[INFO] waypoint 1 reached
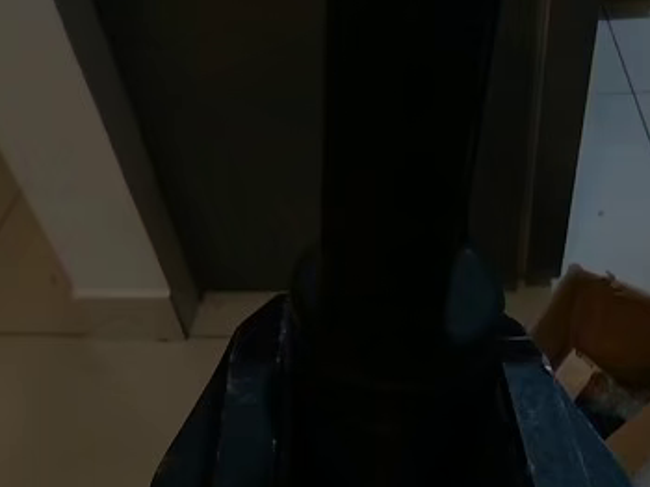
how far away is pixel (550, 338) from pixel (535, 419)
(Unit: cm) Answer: 76.3 cm
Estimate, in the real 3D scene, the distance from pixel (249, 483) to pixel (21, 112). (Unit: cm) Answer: 79.0 cm
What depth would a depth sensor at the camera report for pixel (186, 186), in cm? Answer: 92.0 cm
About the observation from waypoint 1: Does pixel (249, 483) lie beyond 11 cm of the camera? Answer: no
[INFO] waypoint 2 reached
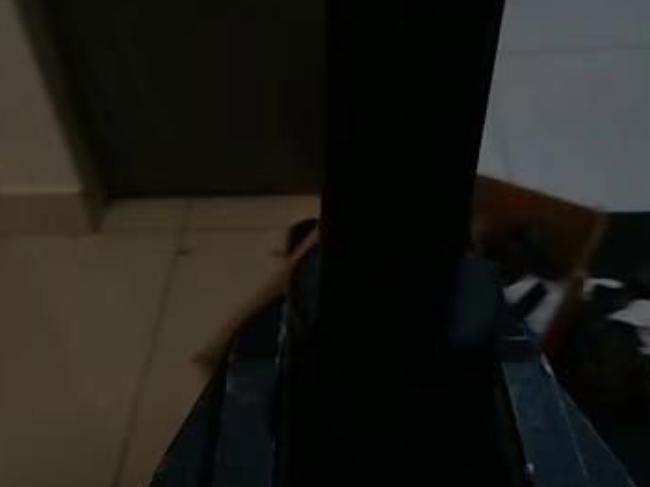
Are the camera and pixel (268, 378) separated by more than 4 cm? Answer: yes
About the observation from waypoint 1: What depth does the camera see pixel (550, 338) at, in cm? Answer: 79.7 cm
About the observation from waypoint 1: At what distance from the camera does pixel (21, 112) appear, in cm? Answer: 77.4 cm
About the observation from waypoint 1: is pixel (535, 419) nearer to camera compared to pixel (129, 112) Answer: yes
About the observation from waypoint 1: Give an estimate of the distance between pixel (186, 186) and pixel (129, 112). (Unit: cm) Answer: 12.6 cm
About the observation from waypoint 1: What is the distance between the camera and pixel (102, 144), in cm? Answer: 79.3 cm
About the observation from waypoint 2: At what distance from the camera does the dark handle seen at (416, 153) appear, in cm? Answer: 6.2 cm
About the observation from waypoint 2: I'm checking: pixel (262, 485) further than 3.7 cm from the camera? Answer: yes
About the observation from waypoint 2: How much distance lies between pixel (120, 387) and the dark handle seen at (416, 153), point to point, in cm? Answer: 96.4 cm
